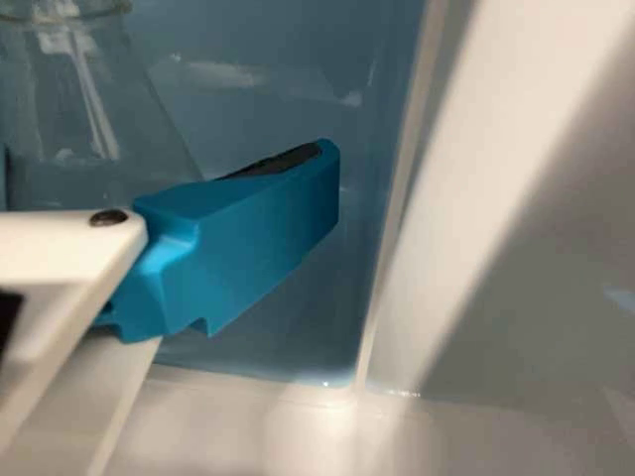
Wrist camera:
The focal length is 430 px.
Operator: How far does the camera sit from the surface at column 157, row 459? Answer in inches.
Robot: 5.5 inches.
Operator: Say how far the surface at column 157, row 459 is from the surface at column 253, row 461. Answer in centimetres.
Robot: 3.1 centimetres.
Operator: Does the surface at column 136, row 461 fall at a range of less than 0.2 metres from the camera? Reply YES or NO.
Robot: YES.
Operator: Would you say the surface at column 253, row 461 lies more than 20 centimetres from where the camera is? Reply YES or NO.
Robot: NO.
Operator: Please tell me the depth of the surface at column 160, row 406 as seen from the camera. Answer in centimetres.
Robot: 15.3 centimetres.
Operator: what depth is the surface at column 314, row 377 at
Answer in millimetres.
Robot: 161 millimetres.
